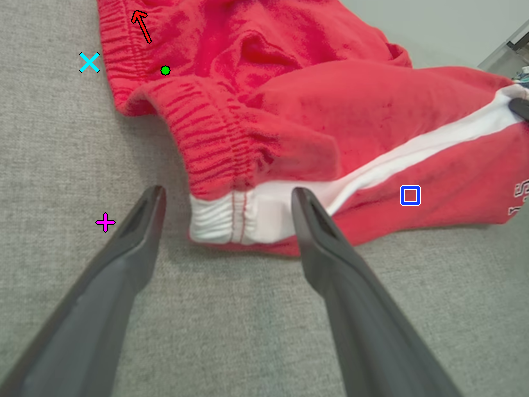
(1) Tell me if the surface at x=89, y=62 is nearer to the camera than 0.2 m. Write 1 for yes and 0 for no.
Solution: 1
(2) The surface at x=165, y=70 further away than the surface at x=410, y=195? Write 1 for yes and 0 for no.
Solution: 0
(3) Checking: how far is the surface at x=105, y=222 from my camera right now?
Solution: 0.11 m
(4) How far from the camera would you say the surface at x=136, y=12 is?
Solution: 0.14 m
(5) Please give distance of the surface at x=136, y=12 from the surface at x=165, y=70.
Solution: 0.04 m
